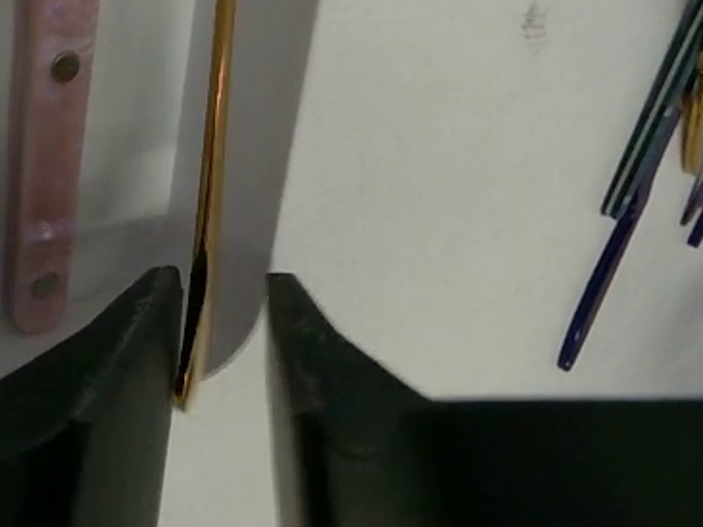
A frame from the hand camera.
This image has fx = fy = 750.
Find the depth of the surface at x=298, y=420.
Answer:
Roughly 8.0 centimeters from the viewpoint.
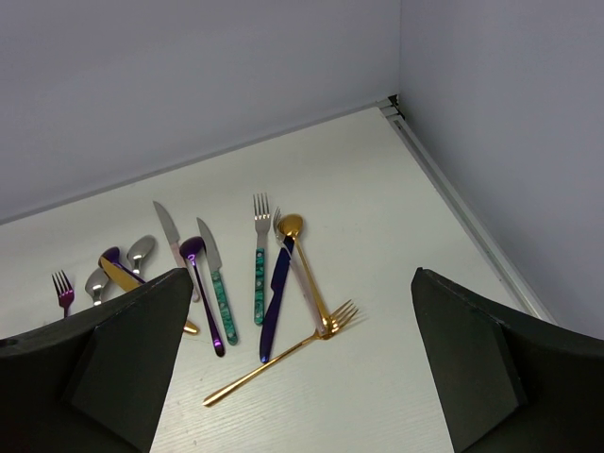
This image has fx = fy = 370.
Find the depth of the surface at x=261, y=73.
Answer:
Roughly 63.3 centimeters from the viewpoint.
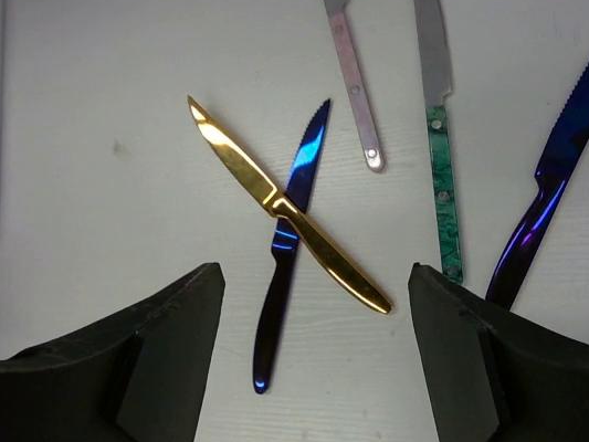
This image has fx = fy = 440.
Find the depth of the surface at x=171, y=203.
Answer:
Roughly 35.4 centimeters from the viewpoint.
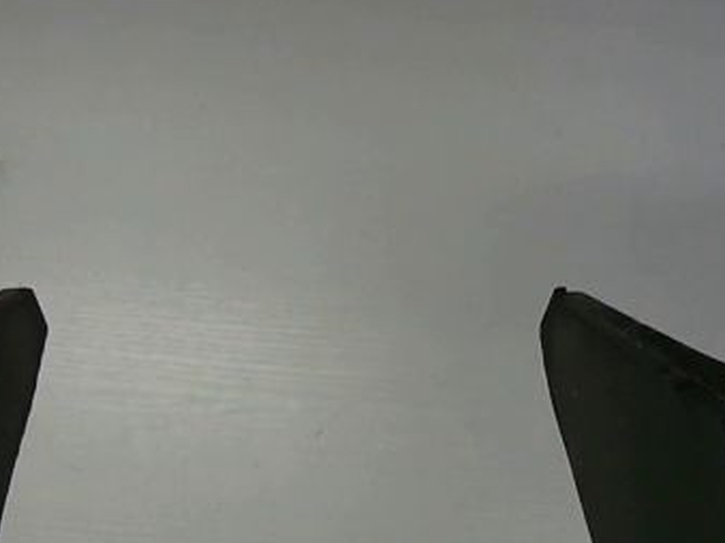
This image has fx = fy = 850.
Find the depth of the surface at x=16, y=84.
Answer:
Roughly 53.8 centimeters from the viewpoint.
